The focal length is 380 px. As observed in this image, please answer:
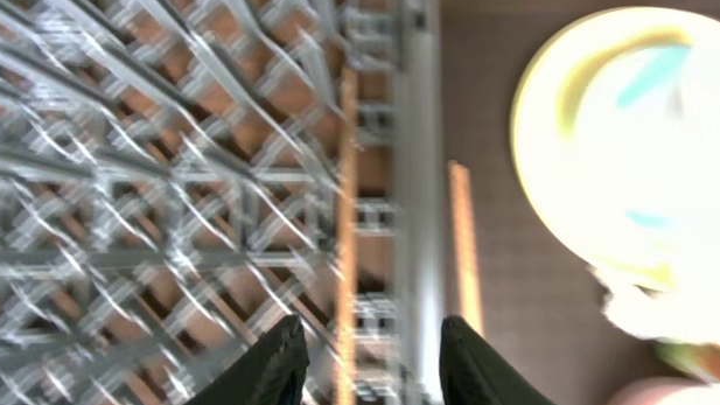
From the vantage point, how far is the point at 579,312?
0.809 feet

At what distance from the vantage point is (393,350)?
0.238 meters

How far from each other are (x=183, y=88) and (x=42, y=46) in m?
0.106

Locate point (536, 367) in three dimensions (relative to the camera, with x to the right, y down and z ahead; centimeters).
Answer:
(11.5, 10.7, 24.3)

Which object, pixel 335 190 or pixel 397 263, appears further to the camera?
pixel 335 190

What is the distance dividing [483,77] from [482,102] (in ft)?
0.058

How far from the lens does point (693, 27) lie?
9.77 inches

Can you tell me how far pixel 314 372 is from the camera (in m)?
0.242

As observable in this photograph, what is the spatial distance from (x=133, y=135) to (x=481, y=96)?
240 millimetres

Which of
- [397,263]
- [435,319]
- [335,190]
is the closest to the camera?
[435,319]

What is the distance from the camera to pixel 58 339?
243 mm

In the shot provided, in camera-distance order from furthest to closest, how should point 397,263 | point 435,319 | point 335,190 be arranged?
point 335,190, point 397,263, point 435,319

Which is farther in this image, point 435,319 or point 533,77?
point 533,77

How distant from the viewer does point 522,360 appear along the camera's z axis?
0.244m

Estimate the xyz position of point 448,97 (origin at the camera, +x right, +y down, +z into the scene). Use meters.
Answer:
(0.062, -0.073, 0.263)

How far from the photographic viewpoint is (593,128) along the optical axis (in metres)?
0.224

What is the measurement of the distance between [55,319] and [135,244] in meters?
0.069

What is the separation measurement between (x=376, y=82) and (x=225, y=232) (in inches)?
5.65

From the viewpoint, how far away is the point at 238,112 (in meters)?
0.260

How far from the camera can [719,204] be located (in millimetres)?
206

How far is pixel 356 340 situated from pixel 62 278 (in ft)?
0.645

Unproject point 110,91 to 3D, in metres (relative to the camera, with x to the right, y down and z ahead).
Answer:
(-0.173, -0.077, 0.264)
